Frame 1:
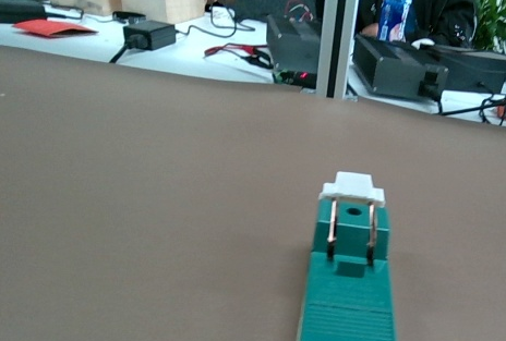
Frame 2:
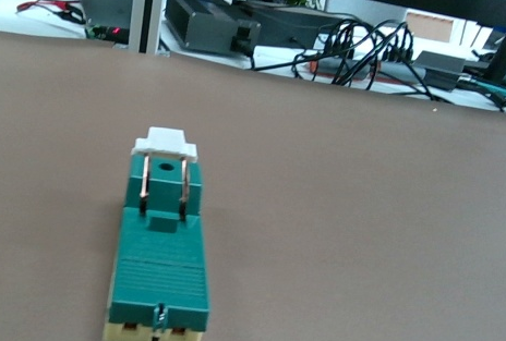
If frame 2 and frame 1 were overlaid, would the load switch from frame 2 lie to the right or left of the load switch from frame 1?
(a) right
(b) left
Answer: b
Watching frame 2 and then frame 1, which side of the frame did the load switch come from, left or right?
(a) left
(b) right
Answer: a
